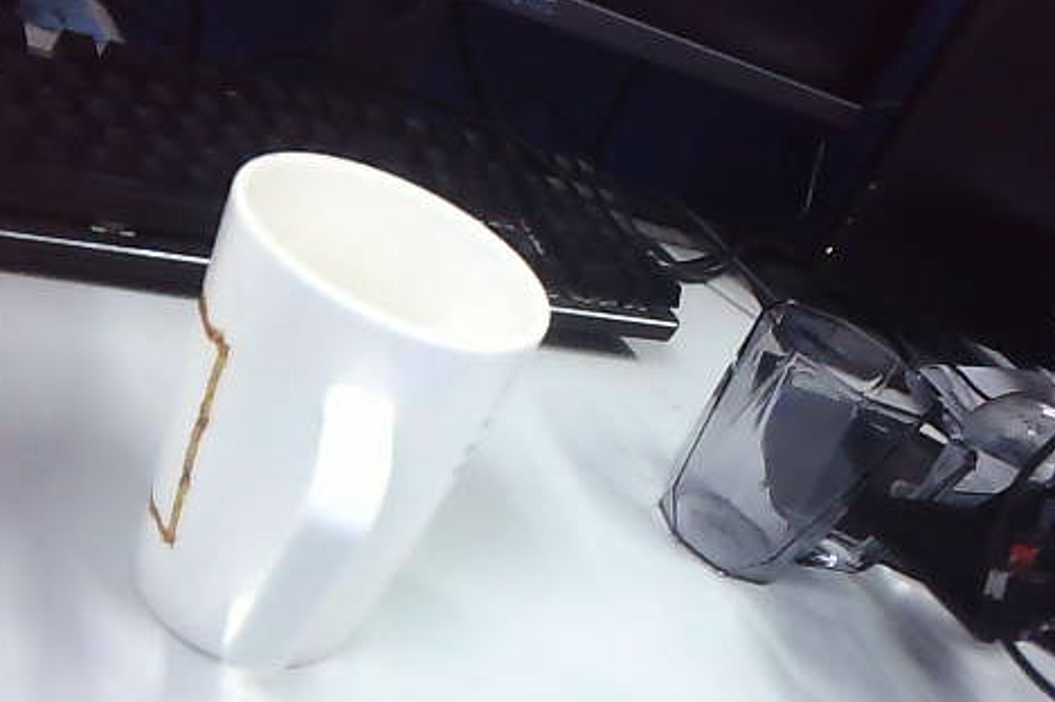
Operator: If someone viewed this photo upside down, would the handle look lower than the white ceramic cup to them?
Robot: no
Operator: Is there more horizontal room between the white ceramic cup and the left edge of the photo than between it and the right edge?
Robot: no
